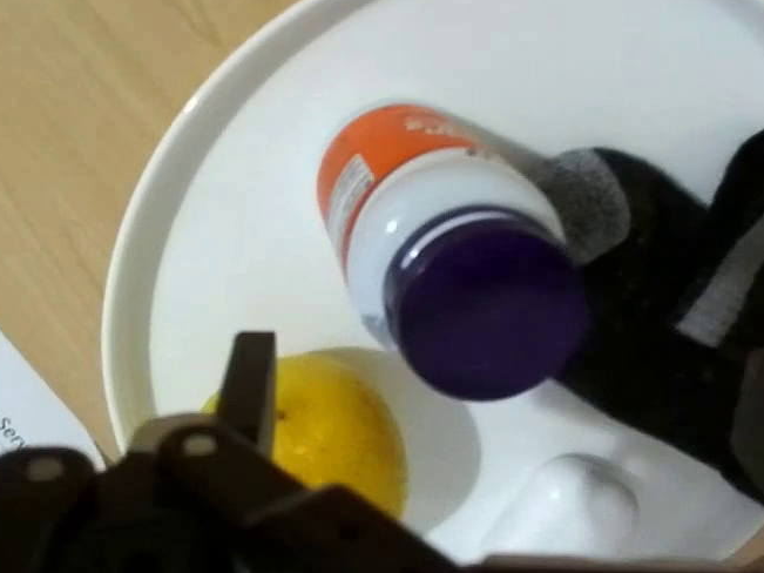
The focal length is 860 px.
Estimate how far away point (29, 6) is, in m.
0.242
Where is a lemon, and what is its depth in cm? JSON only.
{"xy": [336, 440], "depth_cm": 24.1}
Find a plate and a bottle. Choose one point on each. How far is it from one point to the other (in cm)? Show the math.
Plate: pixel (570, 33), depth ≈ 26.0 cm
Bottle: pixel (445, 229), depth ≈ 17.5 cm
Offset across the image ≈ 7.8 cm
Depth offset = 26.0 − 17.5 = 8.5 cm
Total distance = √(offset across the image² + depth offset²) = √(7.8² + 8.5²) = 11.5 cm
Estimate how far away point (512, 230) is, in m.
0.173
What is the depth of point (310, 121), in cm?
26.0
